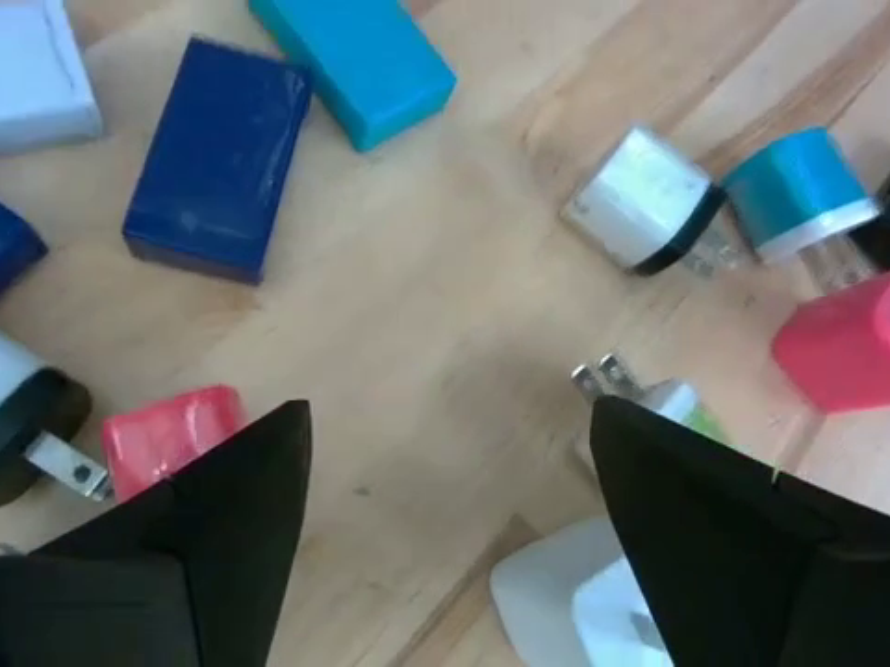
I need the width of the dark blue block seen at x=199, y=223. 3.4 centimeters.
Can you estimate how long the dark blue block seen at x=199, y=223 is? 6.1 centimeters.
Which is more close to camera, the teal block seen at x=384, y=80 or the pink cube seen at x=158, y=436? The pink cube.
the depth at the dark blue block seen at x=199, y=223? 14.8 centimeters.
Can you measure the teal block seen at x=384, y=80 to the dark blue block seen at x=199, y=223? 6.8 centimeters.
